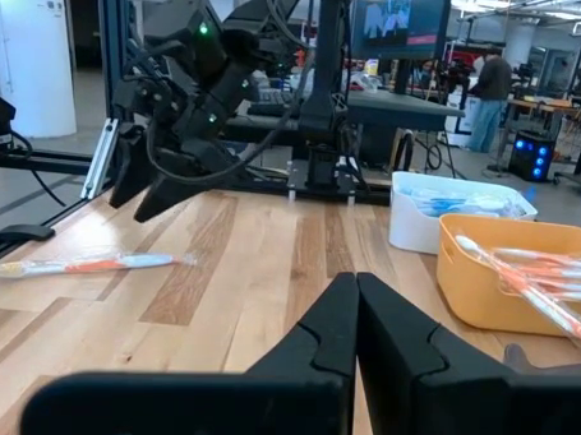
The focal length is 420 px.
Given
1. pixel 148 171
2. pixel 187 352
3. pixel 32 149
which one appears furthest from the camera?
pixel 32 149

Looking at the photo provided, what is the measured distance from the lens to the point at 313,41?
664 millimetres

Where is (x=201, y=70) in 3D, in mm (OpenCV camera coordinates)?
(-93, -154, 441)

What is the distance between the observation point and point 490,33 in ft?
13.472

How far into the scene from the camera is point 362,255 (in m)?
0.559

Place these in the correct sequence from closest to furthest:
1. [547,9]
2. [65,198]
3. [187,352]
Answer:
[187,352] → [65,198] → [547,9]

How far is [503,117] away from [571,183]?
1022 millimetres

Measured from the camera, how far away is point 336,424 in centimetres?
3.6

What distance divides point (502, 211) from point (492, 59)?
4.180 meters

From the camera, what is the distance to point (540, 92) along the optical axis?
13.329 ft

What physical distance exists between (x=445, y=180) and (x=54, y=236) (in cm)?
56.0

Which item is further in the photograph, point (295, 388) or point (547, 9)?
point (547, 9)

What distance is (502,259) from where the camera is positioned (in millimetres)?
447

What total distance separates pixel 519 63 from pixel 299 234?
14.885 ft

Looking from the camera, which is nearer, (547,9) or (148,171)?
(148,171)

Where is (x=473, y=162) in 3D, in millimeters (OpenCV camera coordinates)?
(1882, -565, 4126)

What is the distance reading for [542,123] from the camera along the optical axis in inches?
162.85

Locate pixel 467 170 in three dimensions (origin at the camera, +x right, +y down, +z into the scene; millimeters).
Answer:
(1711, -455, 3863)

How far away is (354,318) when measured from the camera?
7.7cm

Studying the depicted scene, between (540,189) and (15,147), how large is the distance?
174.60 inches

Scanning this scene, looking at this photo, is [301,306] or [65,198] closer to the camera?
[301,306]

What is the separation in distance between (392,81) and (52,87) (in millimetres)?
3328

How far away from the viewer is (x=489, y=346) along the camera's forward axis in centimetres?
38.8
